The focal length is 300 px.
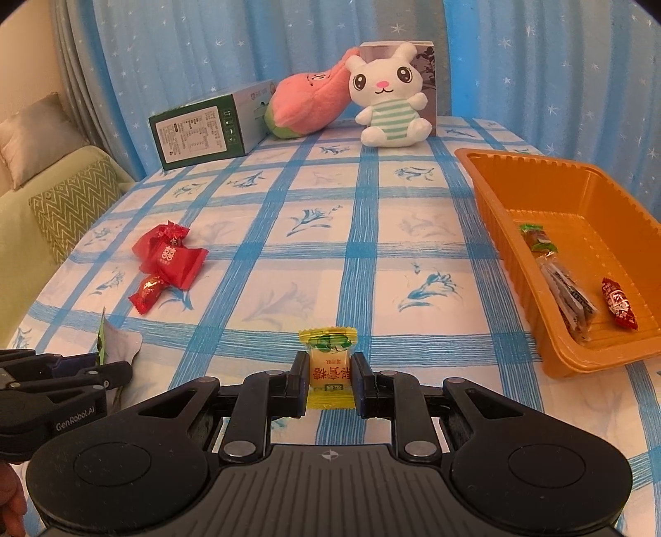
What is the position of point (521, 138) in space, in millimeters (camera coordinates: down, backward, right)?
(-366, -592, 475)

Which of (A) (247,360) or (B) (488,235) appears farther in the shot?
(B) (488,235)

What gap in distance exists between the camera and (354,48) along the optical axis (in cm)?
44.1

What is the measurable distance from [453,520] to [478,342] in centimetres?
18.2

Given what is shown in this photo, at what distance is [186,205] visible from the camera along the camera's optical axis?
1.324 ft

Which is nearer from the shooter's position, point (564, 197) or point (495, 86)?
point (564, 197)

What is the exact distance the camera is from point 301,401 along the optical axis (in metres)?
0.090

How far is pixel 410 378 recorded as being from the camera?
3.56 inches

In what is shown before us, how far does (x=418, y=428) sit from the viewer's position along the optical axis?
6.4 centimetres

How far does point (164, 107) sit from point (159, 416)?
4.134 ft

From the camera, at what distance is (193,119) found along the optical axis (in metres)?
0.479

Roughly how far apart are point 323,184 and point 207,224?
0.155 metres

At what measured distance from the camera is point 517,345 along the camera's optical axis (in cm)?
18.8

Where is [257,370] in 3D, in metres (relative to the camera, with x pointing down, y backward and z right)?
(0.058, -0.205, -0.049)

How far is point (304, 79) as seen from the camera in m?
0.508

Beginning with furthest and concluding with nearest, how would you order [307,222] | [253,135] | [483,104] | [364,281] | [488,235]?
1. [483,104]
2. [253,135]
3. [307,222]
4. [488,235]
5. [364,281]

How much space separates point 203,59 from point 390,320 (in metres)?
0.979

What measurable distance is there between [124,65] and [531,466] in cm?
146.8

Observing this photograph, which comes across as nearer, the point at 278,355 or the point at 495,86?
the point at 278,355

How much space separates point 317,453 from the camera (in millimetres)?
56

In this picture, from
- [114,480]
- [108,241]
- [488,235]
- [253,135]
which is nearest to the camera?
[114,480]

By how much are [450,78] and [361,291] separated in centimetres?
65.7

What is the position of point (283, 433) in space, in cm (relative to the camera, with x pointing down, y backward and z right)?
(8.8, -17.0, -2.7)
